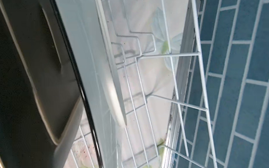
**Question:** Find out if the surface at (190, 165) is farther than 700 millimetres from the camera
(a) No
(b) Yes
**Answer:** (a) No

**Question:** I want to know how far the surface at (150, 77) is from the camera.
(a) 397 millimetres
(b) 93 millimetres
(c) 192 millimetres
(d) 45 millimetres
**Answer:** (a) 397 millimetres

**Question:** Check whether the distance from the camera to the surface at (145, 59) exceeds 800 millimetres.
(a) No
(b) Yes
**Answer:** (a) No

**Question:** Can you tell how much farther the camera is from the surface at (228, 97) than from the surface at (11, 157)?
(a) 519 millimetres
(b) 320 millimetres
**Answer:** (b) 320 millimetres

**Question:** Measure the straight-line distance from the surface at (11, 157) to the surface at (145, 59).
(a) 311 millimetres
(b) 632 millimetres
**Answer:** (a) 311 millimetres

